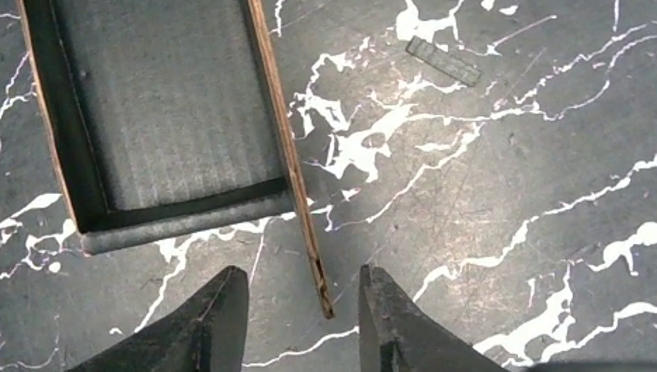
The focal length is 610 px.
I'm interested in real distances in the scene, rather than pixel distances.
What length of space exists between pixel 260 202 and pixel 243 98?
4.1cm

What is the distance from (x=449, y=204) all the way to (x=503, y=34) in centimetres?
6.8

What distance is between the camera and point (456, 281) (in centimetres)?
24.2

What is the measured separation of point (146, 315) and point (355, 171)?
102mm

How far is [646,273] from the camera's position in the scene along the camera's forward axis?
0.240 meters

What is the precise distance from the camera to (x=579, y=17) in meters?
0.233

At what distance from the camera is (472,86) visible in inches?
9.24

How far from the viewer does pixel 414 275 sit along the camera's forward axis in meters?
0.242

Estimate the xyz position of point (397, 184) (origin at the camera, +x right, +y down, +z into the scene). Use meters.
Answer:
(0.027, 0.000, 0.239)

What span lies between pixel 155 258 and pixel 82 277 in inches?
1.22

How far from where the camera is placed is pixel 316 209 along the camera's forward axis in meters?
0.240

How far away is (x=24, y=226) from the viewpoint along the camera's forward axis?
0.243 m

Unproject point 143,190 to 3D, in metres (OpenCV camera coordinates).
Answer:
(-0.073, 0.002, 0.241)

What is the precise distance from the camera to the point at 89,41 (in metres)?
0.236

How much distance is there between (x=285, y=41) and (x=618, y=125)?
13.3 centimetres

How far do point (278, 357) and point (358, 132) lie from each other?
0.315 ft

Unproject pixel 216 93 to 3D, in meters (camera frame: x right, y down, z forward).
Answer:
(-0.043, -0.036, 0.237)

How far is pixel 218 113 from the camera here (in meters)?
0.238
